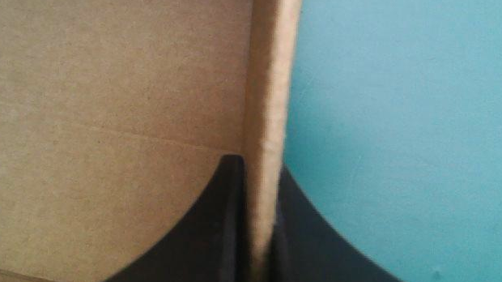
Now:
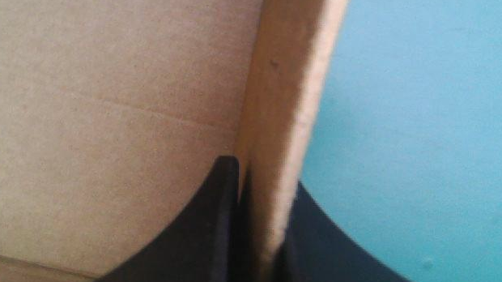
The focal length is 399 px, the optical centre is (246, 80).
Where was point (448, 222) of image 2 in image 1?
[450, 232]
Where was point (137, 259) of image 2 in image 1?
on the gripper
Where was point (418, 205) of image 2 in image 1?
[419, 218]
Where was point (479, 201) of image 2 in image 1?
[477, 210]
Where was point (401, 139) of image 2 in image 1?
[395, 157]
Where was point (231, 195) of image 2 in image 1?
on the gripper
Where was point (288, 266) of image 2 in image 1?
on the gripper
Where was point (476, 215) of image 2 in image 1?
[476, 224]
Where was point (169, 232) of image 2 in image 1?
on the gripper
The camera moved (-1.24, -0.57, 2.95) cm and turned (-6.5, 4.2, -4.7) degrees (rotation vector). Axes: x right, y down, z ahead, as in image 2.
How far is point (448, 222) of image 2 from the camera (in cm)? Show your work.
Same point in image 1: (450, 232)
Lens distortion: small
Corrected for the turn = (450, 232) rotated by (6.5, -4.2, 4.7) degrees = (397, 192)
Shift in x = 397 − 448 = -51 px
Pixels from centre = 397 − 246 = 151 px
Depth = (focal length × move right − pixels from centre × move ahead) / shift = (399 × (-1.24) − 151 × 2.95) / (-51) = (-494.76 − 445.45) / (-51) = -940.21 / (-51) = 18.4 cm
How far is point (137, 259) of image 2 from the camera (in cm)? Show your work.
Same point in image 1: it moves with the camera, so can't triangulate
Depth by eye ≈ 6.8 cm
